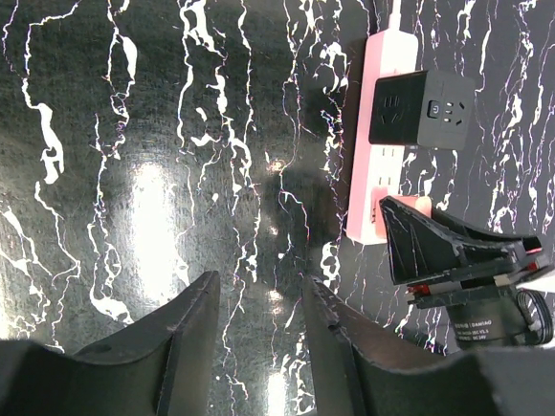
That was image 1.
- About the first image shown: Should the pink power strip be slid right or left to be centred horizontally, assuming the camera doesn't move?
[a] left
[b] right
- a
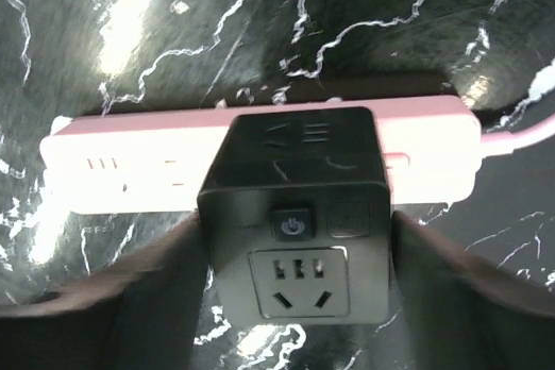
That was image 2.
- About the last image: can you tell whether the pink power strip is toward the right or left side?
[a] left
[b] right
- a
